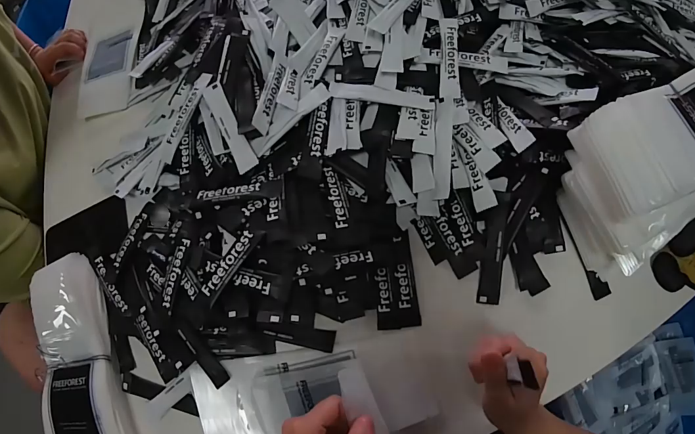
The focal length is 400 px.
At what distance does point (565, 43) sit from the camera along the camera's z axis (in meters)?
0.42

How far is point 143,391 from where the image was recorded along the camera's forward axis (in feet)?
1.31

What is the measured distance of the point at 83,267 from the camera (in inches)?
17.11

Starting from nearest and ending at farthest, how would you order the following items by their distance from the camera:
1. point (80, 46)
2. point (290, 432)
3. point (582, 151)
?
1. point (290, 432)
2. point (582, 151)
3. point (80, 46)

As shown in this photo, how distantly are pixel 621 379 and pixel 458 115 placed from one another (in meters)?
0.69

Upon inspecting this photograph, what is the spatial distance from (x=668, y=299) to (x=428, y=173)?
13.74 inches

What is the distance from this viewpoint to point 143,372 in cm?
41.2

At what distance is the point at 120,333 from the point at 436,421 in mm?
385

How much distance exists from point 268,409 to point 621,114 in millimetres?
436

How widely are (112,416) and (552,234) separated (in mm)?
541

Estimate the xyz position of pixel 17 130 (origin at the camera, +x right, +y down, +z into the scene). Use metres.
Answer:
(-0.523, -0.116, 0.465)

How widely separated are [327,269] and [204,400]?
206mm

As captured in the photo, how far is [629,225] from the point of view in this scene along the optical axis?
29.2 centimetres

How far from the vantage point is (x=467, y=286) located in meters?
0.42

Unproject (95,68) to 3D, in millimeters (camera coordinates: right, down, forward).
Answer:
(-446, -244, 567)

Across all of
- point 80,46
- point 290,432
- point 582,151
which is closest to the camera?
point 290,432

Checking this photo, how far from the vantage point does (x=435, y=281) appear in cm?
42.3

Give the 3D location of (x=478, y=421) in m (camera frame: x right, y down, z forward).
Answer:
(0.129, 0.213, 0.359)

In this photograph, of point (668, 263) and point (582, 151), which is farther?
point (668, 263)

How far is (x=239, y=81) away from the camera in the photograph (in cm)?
45.2

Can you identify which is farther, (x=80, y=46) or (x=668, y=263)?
(x=80, y=46)

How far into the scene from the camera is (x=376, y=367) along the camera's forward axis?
15.44 inches

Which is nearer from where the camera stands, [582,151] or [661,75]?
[582,151]
